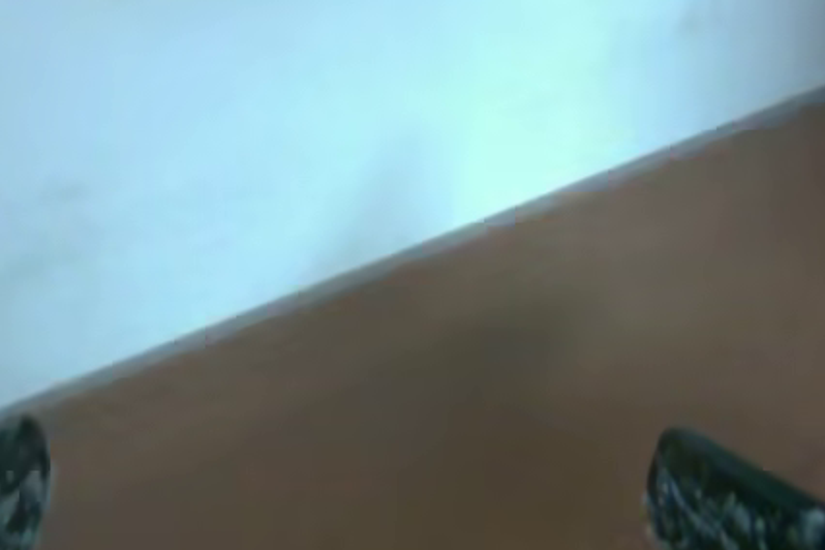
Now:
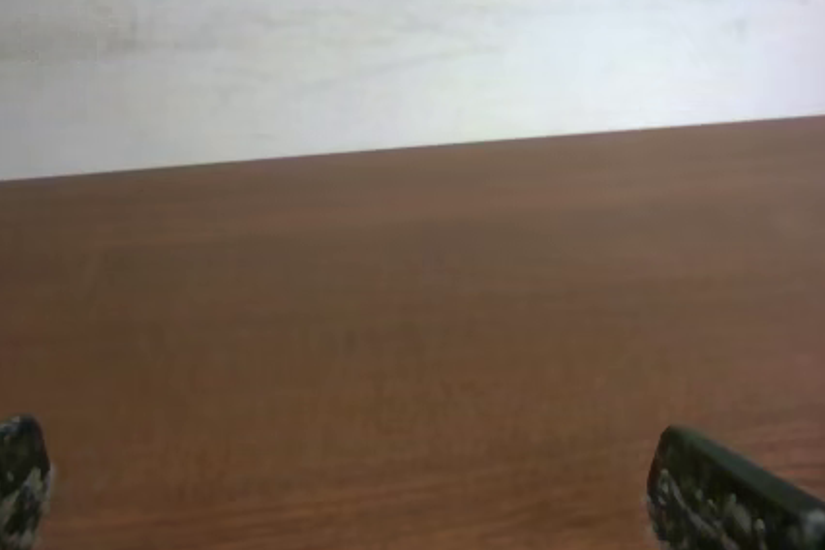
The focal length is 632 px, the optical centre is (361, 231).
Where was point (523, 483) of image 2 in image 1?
out of view
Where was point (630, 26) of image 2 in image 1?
[447, 138]
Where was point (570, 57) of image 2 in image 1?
[403, 179]
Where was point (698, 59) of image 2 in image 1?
[515, 148]
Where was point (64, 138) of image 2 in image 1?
out of view
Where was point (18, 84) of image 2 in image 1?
out of view
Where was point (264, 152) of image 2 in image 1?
[134, 354]
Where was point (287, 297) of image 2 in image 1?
[194, 541]
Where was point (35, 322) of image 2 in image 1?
out of view
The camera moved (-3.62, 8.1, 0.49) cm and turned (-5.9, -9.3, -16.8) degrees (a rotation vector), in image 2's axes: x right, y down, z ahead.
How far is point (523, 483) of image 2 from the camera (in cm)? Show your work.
Same point in image 1: out of view, so can't triangulate
Estimated depth ≈ 28.8 cm
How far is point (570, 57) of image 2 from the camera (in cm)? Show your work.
Same point in image 1: (403, 179)
Lens distortion: small
Without the rotation = (403, 179) rotated by (5.9, 9.3, 16.8) degrees = (532, 142)
Disparity in y = 142 - 57 = 85 px
Pixels from centre = 142 - 231 = -89 px
Depth = (focal length * move down - pixels from centre * move ahead) / disparity = (632 * 8.1 - (-89) * 0.49) / 85 = (5119.2 - (-43.61)) / 85 = 5162.81 / 85 = 60.7 cm
